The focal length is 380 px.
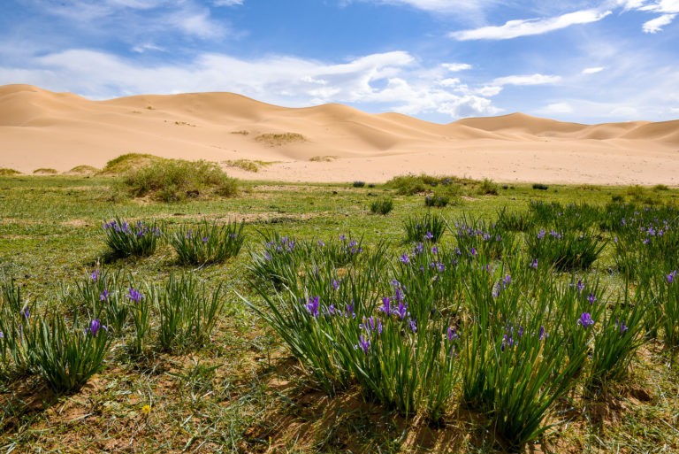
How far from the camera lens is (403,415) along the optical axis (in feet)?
5.86

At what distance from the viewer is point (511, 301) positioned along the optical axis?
223 cm

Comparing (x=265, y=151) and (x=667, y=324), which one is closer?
(x=667, y=324)

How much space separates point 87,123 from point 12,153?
2138 cm

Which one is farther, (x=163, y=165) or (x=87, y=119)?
(x=87, y=119)

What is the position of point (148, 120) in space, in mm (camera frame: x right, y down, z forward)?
(-31756, -17602, 62812)

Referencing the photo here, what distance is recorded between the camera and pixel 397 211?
9.29 m

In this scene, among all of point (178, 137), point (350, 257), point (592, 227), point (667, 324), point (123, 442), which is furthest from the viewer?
point (178, 137)

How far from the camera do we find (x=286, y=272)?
291 centimetres

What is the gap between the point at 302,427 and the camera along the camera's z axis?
176 cm

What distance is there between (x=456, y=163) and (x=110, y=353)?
109 feet

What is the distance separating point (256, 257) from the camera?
11.9 feet

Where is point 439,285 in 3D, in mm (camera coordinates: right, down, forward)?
(696, 405, 2625)

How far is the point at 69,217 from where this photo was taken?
7.85 metres

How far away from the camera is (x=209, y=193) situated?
12.4m

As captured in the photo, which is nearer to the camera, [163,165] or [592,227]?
[592,227]

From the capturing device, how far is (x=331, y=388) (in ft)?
6.42

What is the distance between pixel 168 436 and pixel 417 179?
1512 cm

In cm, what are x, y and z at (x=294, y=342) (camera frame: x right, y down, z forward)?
(-24, 62, 204)

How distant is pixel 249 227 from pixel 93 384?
4.97 metres

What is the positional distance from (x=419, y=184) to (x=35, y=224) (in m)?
11.6

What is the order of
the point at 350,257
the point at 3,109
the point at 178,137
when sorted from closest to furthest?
1. the point at 350,257
2. the point at 178,137
3. the point at 3,109

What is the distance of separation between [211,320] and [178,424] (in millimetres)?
874
